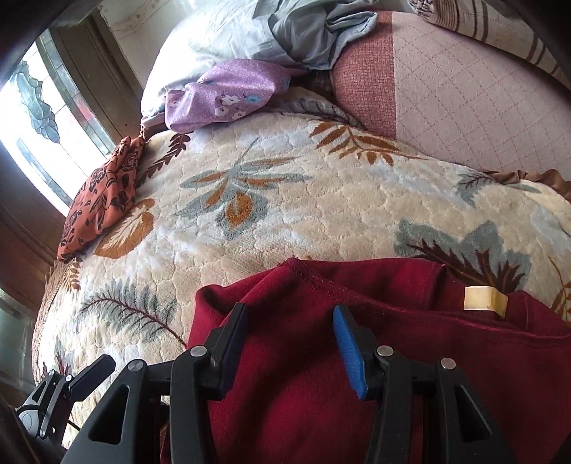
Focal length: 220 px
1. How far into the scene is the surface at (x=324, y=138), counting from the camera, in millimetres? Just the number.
246
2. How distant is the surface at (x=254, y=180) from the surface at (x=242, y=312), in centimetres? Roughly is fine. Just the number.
18
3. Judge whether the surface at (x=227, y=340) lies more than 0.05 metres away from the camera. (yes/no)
yes
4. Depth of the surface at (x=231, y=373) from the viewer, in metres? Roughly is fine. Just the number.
0.08
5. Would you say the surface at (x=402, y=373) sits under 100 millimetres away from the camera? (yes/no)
yes
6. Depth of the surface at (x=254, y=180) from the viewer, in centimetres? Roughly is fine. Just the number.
24
